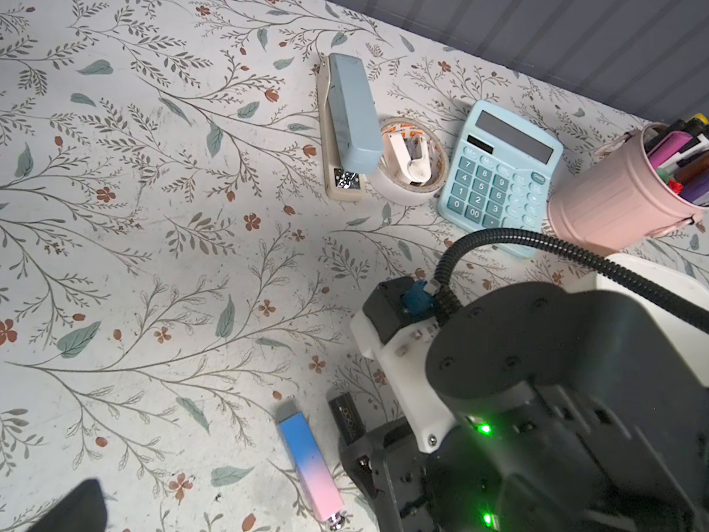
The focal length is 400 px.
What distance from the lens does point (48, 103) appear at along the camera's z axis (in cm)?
32.4

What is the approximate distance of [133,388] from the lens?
10.68 inches

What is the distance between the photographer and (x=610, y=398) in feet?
0.386

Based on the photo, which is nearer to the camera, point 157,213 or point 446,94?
point 157,213

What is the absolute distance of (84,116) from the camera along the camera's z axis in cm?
33.3

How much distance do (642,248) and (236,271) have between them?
505 millimetres

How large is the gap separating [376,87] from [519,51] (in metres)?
0.237

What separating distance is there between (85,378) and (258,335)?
13.1 cm

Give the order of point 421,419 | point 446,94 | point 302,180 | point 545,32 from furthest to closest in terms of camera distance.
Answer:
point 545,32 → point 446,94 → point 302,180 → point 421,419

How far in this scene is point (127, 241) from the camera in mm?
308

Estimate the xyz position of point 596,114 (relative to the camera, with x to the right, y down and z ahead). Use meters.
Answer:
(0.344, -0.207, 0.639)

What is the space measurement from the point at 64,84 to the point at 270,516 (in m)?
0.394

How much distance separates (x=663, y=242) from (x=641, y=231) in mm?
157

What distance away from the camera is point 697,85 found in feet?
2.094

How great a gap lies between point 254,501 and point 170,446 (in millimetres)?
71

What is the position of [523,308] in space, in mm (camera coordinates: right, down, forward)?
(58, 14, 151)

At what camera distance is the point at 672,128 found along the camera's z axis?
404mm

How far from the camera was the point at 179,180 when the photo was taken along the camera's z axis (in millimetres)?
346

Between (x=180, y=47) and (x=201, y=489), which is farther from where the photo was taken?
(x=180, y=47)

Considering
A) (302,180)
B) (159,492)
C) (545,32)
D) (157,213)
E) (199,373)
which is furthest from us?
(545,32)

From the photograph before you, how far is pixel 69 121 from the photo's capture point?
32.6 centimetres

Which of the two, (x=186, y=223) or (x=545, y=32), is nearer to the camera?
(x=186, y=223)

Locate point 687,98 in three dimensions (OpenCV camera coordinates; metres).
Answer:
(0.477, -0.228, 0.660)
